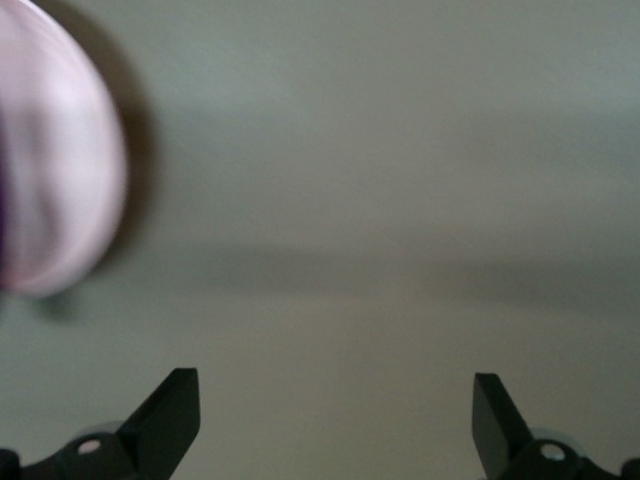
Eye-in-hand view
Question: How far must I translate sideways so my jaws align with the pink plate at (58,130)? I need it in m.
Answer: 0.19m to the left.

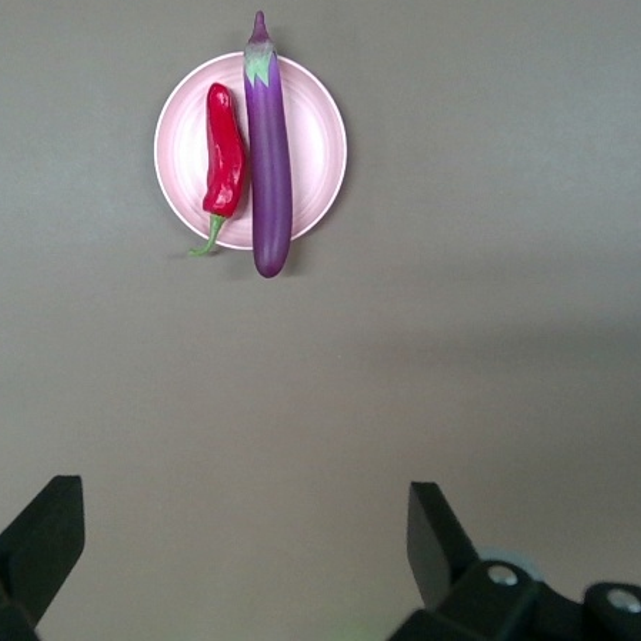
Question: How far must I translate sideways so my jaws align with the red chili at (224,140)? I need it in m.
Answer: 0.05m to the left.

